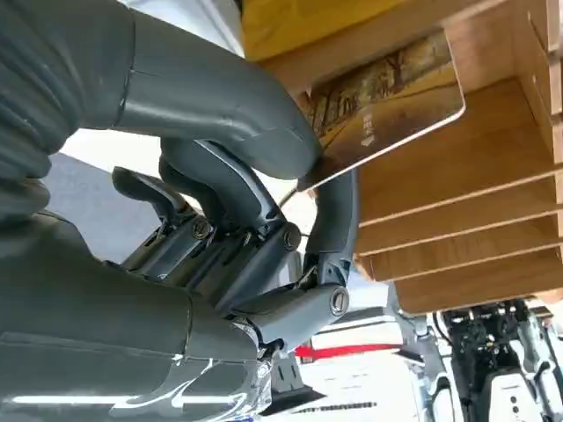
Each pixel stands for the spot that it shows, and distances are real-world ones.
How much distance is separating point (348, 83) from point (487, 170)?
0.077m

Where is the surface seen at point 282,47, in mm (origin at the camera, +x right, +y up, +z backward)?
(1, 62, -145)

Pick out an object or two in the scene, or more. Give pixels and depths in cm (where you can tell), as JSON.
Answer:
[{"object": "card", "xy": [388, 105]}, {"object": "wooden divider box", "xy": [502, 177], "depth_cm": 15.7}]

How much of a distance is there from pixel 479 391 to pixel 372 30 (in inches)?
80.21

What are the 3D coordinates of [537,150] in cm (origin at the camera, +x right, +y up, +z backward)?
(10.9, 2.6, -15.3)

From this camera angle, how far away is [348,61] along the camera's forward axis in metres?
0.129

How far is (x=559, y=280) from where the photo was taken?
193 mm

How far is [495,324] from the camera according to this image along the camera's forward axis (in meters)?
1.885

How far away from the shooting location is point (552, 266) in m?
0.197

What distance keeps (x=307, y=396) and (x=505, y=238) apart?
51.80 inches

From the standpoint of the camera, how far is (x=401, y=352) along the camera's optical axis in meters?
3.116

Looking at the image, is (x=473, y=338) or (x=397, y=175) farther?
(x=473, y=338)

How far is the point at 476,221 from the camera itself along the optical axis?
0.577 feet

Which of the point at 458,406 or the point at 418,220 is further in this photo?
the point at 458,406

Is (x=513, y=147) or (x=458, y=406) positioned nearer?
(x=513, y=147)

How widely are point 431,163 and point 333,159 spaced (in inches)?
3.06

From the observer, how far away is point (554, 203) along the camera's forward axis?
162mm

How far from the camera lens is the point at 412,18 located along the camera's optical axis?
12.1 centimetres
